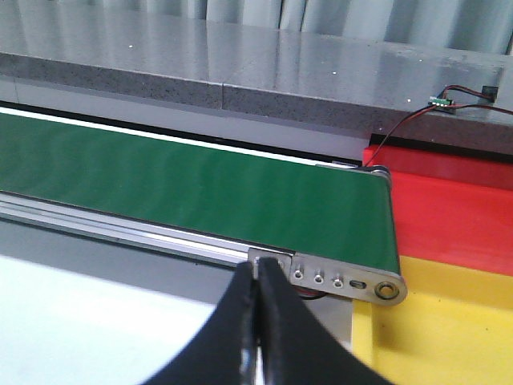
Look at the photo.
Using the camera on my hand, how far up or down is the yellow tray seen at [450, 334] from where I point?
Down: 0.156 m
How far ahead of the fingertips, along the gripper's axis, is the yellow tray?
0.161 m
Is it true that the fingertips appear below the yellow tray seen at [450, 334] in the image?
No
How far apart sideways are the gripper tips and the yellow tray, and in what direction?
Right: 0.154 m
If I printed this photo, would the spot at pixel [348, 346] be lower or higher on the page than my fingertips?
Lower
